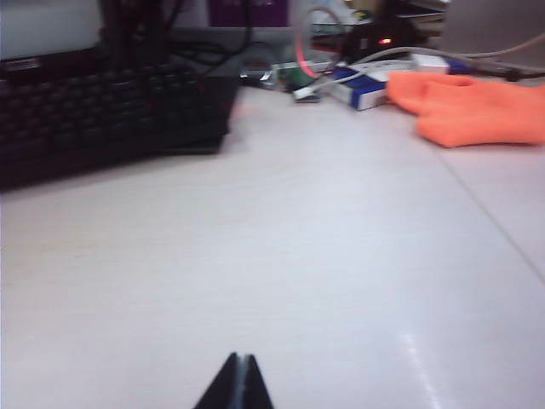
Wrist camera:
Question: how far away is the surface at (9, 210) from the camera in this shot
(in centimeters)
Answer: 33.5

Question: Given the keyboard @ (102, 111) and the surface at (183, 287), return the one closer to the camera.
Answer: surface at (183, 287)

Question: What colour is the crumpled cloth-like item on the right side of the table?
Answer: Bright orange

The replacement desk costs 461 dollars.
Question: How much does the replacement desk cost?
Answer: The replacement desk costs 461 dollars.

Question: For this image, is the camera closer to the surface at (424, 200) or not, when compared with the surface at (246, 320)?
Answer: No.

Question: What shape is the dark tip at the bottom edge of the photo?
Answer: It is roughly triangular, narrowing to a point at the top.

Question: how far between the keyboard @ (102, 111) and the surface at (30, 391)
(in centimeters)
Answer: 27.0

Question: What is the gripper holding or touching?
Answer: Nothing

